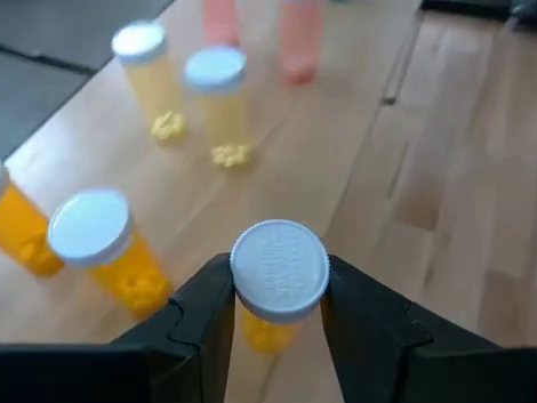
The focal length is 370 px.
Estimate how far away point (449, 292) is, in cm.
30.0
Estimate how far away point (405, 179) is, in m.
0.367
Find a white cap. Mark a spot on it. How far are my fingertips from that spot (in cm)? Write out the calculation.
Where the fingertips would meet: pixel (283, 273), depth ≈ 11.0 cm
White cap: pixel (278, 268), depth ≈ 9.3 cm
Forward = object depth - fingertip depth = 9.3 - 11.0 = -1.7 cm
Right of the fingertips ≈ -0.3 cm
Down from the fingertips ≈ -0.4 cm
Total distance = √(forward² + right² + down²) = √((-1.7)² + (-0.3)² + (-0.4)²) = 1.8 cm
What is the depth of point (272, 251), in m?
0.095
